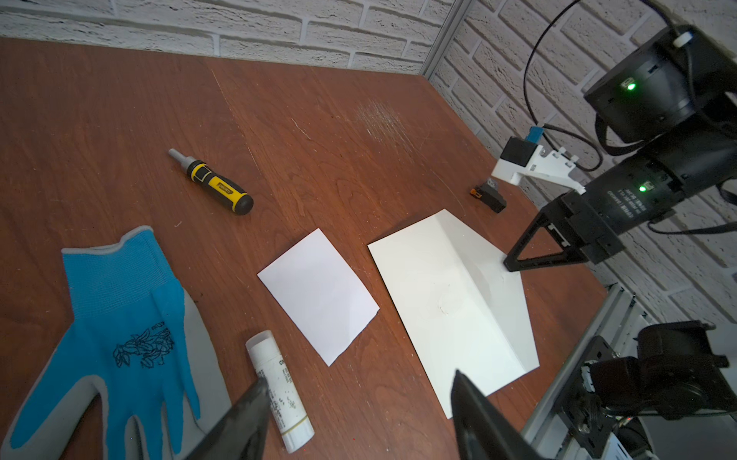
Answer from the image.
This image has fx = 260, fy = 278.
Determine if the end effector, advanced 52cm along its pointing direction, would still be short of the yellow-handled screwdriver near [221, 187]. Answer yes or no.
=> no
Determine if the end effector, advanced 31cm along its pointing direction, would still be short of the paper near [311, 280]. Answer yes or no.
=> no
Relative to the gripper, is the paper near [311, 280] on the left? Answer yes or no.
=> yes
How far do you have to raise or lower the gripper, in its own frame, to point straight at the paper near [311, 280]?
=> 9.0cm down
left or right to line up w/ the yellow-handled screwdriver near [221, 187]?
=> left
